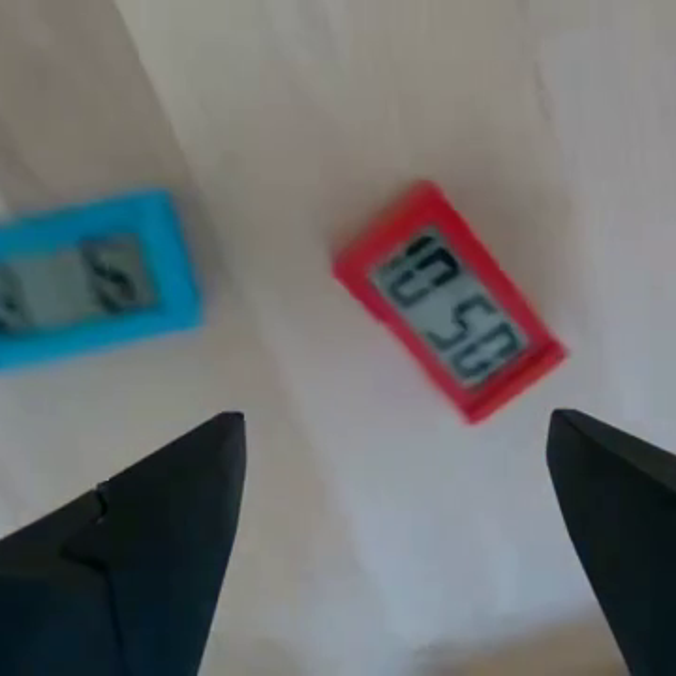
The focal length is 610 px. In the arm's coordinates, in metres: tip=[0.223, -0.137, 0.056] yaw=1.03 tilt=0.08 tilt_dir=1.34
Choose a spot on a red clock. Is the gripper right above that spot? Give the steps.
Red clock: pixel (417, 269)
Where the gripper would land: (363, 316)
Offset right in the image: about 0.014 m
Offset up in the image: about 0.016 m
Image right, in the arm's axes = (cos(yaw), sin(yaw)) = (cos(1.03), sin(1.03)) = (0.515, 0.857)
Image up, in the arm's axes = (-sin(yaw), cos(yaw)) = (-0.857, 0.515)
Move = offset right * image right + offset up * image up = 0.014 * (0.515, 0.857) + 0.016 * (-0.857, 0.515) = (-0.007, 0.020) m
Goal = tip + move = (0.223, -0.137) + (-0.007, 0.020) = (0.216, -0.117) m
Distance to move = sqrt((-0.007)^2 + 0.020^2) = 0.021 m
Lined up (within 0.02 m)? 0.021 >= 0.02, so no
